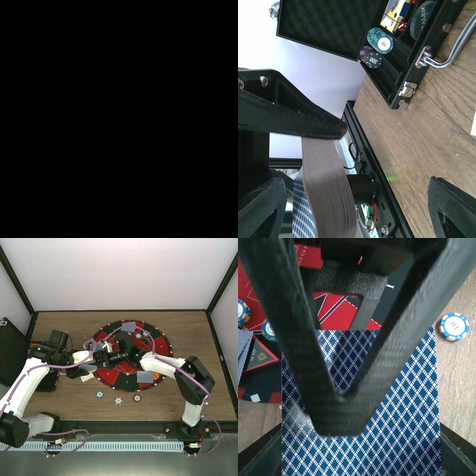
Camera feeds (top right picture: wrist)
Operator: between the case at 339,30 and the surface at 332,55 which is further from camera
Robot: the surface at 332,55
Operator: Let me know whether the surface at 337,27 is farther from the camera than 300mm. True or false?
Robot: true
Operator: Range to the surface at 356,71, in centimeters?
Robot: 59.0cm
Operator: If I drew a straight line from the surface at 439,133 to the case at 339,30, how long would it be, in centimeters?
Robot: 33.6cm
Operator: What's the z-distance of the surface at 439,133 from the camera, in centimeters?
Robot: 28.3cm
